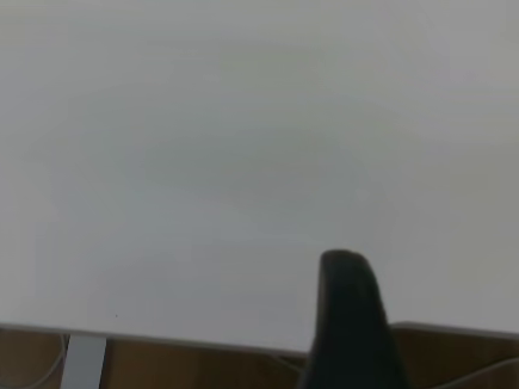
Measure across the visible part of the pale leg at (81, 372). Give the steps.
Physical size ≈ 7.4 cm
Endpoints: (64, 369), (99, 375)
Apparent size = √((99 − 64)² + (375 − 369)²) = 36 px
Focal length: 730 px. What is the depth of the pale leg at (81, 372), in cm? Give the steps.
Depth = focal length × physical size / apparent size = 730 × 7.4 / 36 = 150.1 cm
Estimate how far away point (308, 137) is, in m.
0.511
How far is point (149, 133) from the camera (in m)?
0.511
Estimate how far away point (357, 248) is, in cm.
47.8
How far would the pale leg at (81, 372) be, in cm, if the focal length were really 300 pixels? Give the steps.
Depth = focal length × physical size / apparent size = 300 × 7.4 / 36 = 61.7 cm
